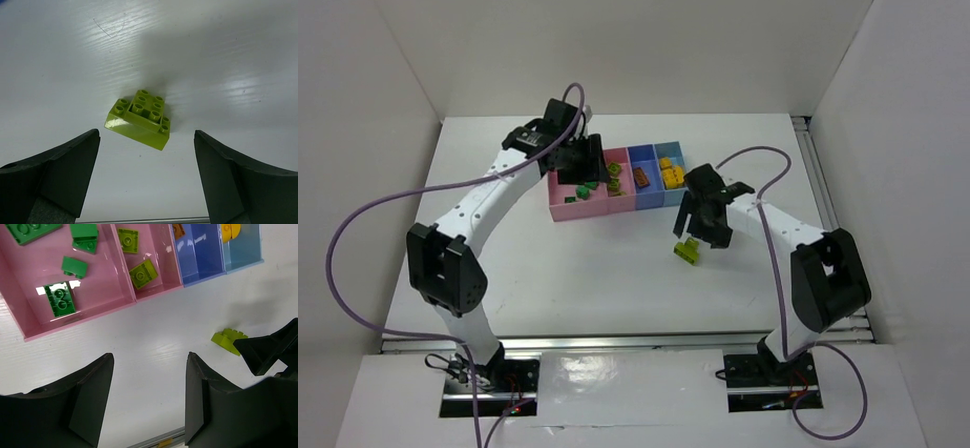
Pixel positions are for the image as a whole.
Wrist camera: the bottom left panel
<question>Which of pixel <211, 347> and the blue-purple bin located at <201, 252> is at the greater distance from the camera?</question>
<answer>The more distant is pixel <211, 347>.</answer>
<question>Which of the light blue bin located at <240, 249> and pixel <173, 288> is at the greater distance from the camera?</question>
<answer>The more distant is the light blue bin located at <240, 249>.</answer>
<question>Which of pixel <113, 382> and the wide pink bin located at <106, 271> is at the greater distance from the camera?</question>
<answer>The more distant is pixel <113, 382>.</answer>
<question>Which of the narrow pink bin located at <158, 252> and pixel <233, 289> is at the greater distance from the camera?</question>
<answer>The more distant is pixel <233, 289>.</answer>
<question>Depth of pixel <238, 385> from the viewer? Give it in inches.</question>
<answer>Estimated at 18.1 in.</answer>
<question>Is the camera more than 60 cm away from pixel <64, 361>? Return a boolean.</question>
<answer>false</answer>
